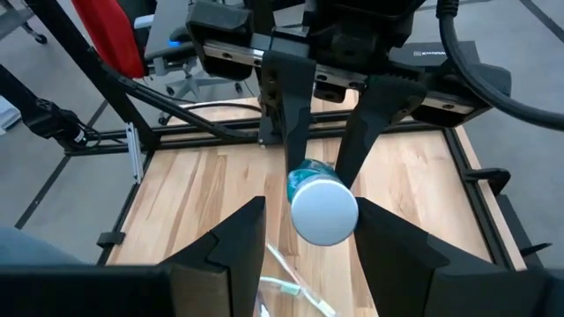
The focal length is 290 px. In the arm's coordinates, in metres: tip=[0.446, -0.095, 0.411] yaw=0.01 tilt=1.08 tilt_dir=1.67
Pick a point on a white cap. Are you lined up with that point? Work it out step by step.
White cap: at (323, 207)
Going straight down, the gripper lands at: (309, 208)
Offset right in the picture ~ 0.006 m
Offset up in the picture ~ -0.009 m
Picture right, in the arm's axes = (cos(yaw), sin(yaw)) = (cos(0.01), sin(0.01)) = (1.000, 0.010)
Picture up, in the arm's axes = (-sin(yaw), cos(yaw)) = (-0.010, 1.000)
Move = offset right * picture right + offset up * picture up = 0.006 * (1.000, 0.010) + (-0.009) * (-0.010, 1.000) = (0.006, -0.009) m
Target = tip + move = (0.446, -0.095) + (0.006, -0.009) = (0.452, -0.104) m
Distance to move = sqrt(0.006**2 + (-0.009)**2) = 0.011 m
Lined up (within 0.02 m)? 0.011 < 0.02, so yes
